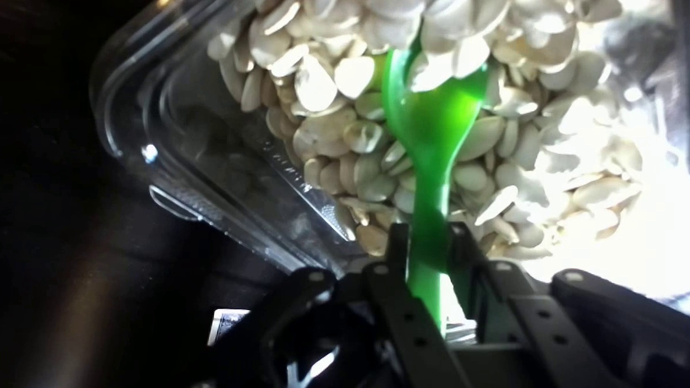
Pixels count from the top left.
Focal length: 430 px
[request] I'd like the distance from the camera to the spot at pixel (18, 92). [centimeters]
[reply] 17 centimeters
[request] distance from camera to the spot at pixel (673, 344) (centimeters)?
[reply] 9 centimeters
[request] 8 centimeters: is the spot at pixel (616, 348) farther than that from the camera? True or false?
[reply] true
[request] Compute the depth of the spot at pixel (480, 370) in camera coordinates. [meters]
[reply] 0.09 meters
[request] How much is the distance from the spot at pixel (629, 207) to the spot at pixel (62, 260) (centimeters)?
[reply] 29 centimeters
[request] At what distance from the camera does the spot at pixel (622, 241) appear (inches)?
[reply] 7 inches
